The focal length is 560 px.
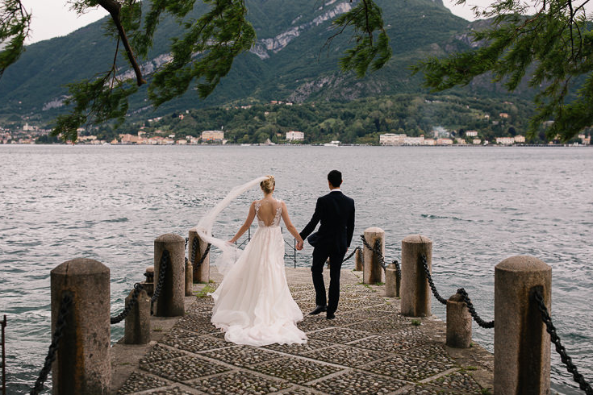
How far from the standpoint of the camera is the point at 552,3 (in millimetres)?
5462

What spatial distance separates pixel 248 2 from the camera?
6.17m

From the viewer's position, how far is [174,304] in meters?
8.51

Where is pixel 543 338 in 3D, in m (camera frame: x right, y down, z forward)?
(2.22, 1.27, 5.07)

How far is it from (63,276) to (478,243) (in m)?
26.5

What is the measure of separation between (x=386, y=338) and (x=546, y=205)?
4422cm

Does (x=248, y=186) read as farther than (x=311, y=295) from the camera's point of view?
No

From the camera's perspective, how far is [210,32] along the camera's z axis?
19.1 feet

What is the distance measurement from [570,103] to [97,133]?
515 cm

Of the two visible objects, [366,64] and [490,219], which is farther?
[490,219]

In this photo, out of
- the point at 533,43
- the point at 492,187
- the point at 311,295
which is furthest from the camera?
the point at 492,187

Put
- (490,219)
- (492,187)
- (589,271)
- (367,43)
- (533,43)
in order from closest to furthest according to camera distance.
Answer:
(533,43) → (367,43) → (589,271) → (490,219) → (492,187)

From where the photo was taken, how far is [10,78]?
4.66 meters

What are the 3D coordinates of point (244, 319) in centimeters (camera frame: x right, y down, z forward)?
(-73, 171, 788)

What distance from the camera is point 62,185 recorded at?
68526 millimetres

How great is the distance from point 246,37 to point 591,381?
923cm

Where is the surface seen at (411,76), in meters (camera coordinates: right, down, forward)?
(1.07, -1.13, 5.23)

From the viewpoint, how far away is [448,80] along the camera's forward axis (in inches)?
194

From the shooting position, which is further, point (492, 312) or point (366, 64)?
point (492, 312)

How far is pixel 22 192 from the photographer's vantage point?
58069mm

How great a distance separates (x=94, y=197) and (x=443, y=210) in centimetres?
3205

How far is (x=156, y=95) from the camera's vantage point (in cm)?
573

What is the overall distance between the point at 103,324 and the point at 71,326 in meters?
0.27
